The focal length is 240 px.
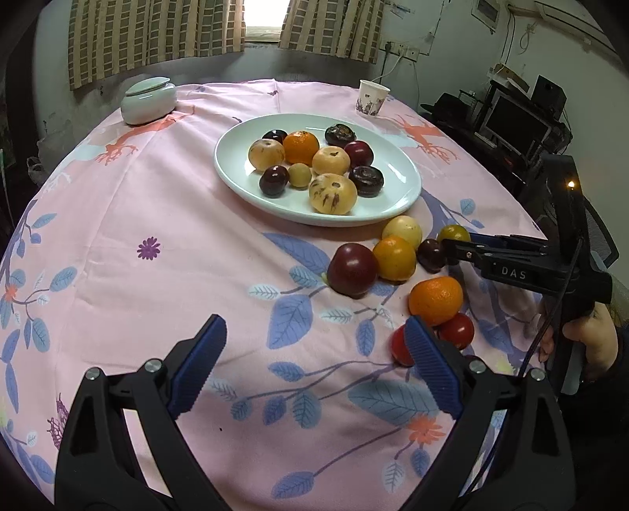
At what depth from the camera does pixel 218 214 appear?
0.221m

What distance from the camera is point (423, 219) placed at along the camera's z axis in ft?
0.890

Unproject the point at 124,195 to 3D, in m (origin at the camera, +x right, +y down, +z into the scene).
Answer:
(-0.230, -0.065, 0.221)

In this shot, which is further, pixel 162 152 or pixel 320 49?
pixel 320 49

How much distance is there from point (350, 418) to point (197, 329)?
0.392 feet

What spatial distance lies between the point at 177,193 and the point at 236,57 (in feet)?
3.377

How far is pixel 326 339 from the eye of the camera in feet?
0.526

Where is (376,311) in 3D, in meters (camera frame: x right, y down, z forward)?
(0.049, 0.048, 0.180)

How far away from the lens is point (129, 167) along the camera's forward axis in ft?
0.843

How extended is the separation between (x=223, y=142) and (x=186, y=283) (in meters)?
0.182

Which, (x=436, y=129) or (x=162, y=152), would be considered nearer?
(x=162, y=152)

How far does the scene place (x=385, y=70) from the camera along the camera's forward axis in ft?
3.274

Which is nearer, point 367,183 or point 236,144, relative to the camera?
point 367,183

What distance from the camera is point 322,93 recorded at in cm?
56.2

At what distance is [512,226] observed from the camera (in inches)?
11.94

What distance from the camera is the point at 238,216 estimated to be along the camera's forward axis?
0.224m

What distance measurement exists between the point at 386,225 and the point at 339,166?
0.091 metres

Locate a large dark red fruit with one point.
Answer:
[353, 268]

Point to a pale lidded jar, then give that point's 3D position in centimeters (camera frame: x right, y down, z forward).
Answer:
(148, 100), at (-33.9, -30.5, 33.7)
